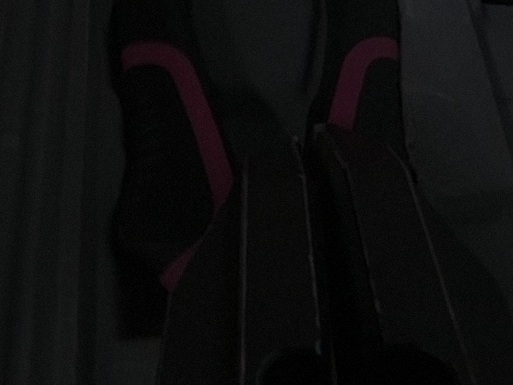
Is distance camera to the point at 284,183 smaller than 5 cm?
No
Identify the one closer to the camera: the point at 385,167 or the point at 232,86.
The point at 385,167
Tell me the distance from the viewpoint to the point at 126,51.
10.9 cm
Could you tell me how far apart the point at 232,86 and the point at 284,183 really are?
4.9 cm
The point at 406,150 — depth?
11.2 cm
